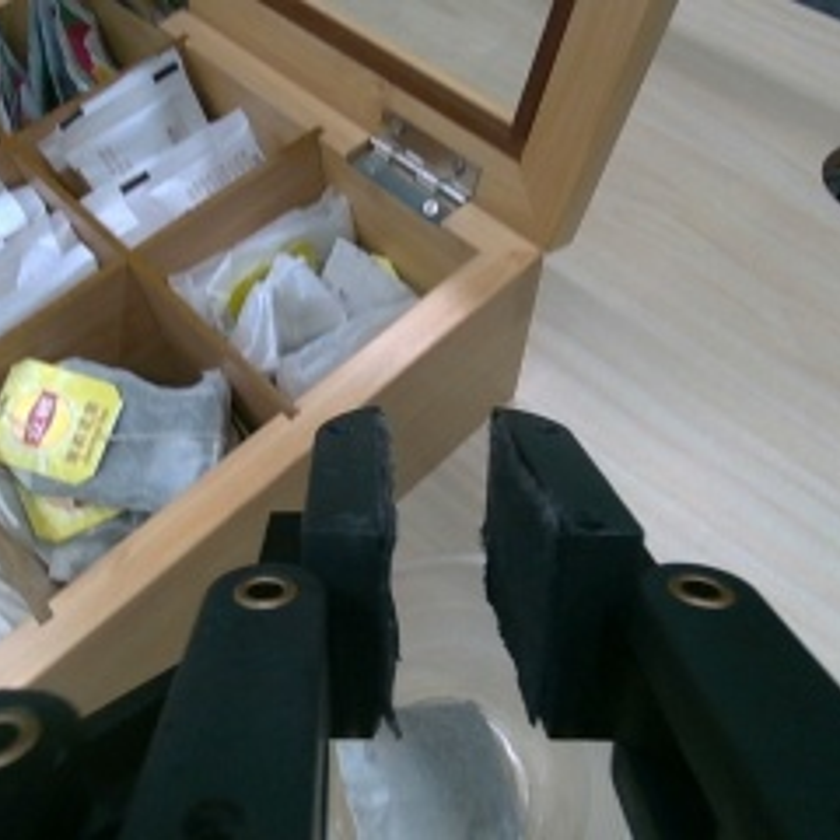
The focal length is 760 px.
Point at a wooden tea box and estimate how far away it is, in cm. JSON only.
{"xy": [323, 82], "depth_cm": 23.6}
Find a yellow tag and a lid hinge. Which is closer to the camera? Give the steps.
Yellow tag: at (54, 414), depth ≈ 19.9 cm
Lid hinge: at (418, 169), depth ≈ 22.1 cm
Comparison: 19.9 < 22.1
Answer: yellow tag
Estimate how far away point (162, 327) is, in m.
0.220
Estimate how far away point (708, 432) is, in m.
0.257
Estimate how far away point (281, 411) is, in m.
0.182
